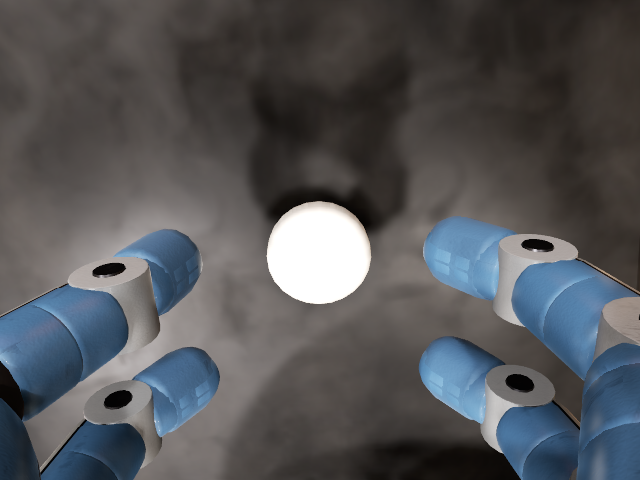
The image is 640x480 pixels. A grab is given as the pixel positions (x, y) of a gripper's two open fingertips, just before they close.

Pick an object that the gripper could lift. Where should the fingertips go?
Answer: [[241, 250], [396, 243]]

